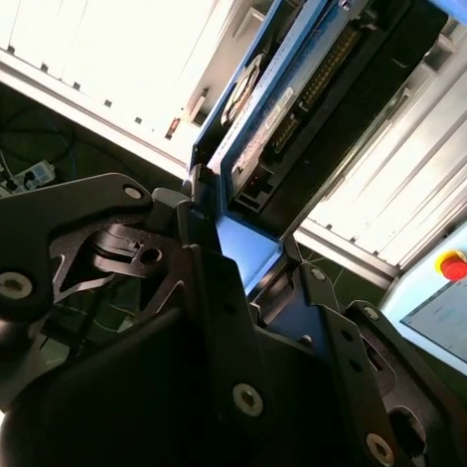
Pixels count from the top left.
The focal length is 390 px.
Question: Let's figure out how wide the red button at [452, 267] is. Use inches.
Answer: About 1.4 in.

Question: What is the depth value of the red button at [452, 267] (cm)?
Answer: About 47.3 cm.

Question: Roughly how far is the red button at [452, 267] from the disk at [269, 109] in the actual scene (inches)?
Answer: About 17.5 in.

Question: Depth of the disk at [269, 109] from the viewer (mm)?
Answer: About 138 mm.

